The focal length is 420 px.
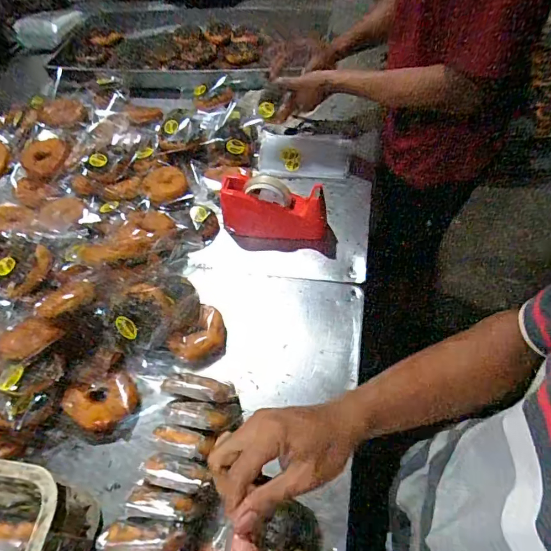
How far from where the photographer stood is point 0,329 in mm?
646

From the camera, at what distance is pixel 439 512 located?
1.172 feet

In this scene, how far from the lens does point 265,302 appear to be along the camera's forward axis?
0.763m

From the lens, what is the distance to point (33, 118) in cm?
106.2

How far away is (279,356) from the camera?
0.694 m

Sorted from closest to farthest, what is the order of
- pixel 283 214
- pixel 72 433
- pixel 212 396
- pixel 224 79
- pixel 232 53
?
pixel 212 396 < pixel 72 433 < pixel 283 214 < pixel 224 79 < pixel 232 53

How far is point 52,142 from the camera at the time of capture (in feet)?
3.059

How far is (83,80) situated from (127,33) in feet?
2.122

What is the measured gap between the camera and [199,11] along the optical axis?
1289mm

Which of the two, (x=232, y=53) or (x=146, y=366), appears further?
(x=232, y=53)

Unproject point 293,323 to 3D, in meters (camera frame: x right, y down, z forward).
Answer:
(0.032, 0.083, 0.731)

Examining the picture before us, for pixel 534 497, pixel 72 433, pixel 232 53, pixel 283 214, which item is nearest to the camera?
pixel 534 497

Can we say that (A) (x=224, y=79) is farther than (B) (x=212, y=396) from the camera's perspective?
Yes

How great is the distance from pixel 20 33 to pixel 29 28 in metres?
0.049

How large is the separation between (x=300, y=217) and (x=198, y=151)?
298 millimetres

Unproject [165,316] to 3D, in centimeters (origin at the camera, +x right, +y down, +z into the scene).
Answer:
(-17.4, 6.5, 66.9)

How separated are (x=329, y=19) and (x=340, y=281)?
2.304 ft

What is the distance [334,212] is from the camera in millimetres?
863

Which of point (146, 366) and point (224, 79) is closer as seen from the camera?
point (146, 366)

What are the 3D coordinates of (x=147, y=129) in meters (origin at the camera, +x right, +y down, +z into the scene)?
(-0.303, -0.345, 0.987)

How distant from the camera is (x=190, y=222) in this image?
2.746 feet

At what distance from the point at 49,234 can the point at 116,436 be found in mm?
380

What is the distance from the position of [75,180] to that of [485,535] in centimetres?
92.3
